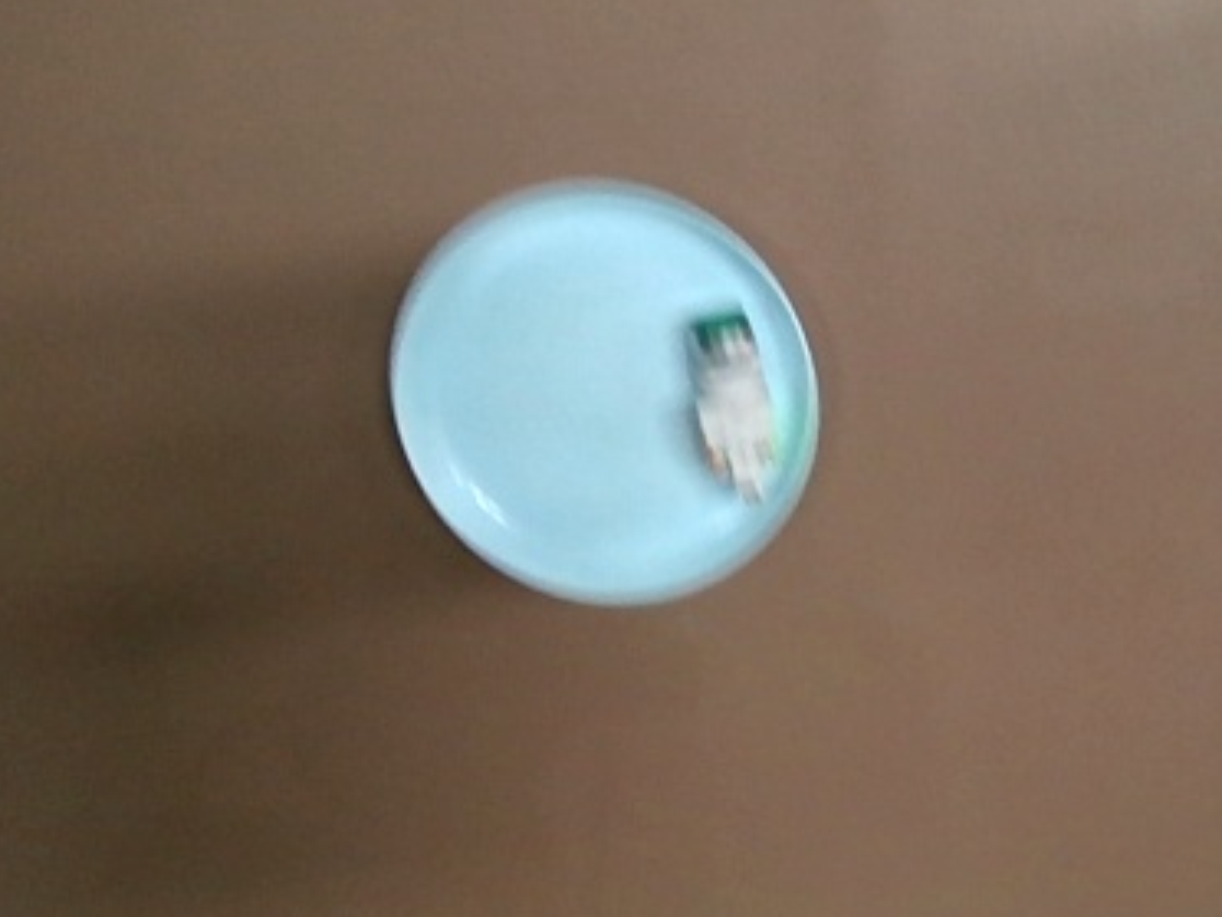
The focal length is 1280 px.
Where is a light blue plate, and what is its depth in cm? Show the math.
Location: (537, 373)
Edges: (392, 392), (816, 392)
Apparent size = 816 − 392 = 424 px
True size ≈ 18.7 cm
Depth = focal length × true size / apparent size = 1280 × 18.7 / 424 = 56.5 cm
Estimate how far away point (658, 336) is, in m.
0.556
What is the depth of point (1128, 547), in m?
0.591
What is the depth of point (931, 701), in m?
0.625
